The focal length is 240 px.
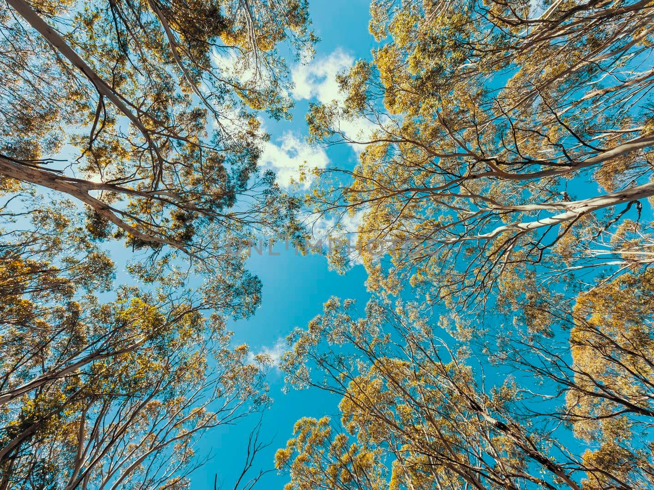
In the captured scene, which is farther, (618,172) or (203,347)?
(203,347)

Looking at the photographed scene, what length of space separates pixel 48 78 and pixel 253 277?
22.9 feet

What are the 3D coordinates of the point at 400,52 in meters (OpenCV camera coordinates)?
(1.88, -4.87, 6.12)

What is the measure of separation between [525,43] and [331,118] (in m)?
4.02

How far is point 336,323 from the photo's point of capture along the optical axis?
321 inches

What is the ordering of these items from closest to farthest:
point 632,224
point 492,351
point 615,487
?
1. point 615,487
2. point 492,351
3. point 632,224

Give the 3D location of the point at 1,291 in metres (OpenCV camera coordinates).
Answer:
(-6.38, 0.93, 4.92)

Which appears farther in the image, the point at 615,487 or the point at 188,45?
the point at 188,45

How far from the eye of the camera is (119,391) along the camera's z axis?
4.54m

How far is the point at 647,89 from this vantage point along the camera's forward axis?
163 inches

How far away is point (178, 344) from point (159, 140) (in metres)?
5.16

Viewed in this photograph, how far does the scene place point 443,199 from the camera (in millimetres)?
7699

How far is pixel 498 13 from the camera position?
5166 millimetres

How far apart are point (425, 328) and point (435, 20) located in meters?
7.76

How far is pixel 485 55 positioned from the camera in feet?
14.0

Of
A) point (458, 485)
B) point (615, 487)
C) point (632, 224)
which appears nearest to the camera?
point (615, 487)

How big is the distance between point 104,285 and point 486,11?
11.0m

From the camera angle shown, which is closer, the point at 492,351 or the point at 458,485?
the point at 458,485

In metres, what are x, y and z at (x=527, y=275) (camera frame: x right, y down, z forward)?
(5.97, 0.92, 7.07)

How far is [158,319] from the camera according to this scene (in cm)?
546

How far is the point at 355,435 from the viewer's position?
7.16 meters

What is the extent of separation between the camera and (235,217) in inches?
256

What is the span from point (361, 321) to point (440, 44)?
7.83 m
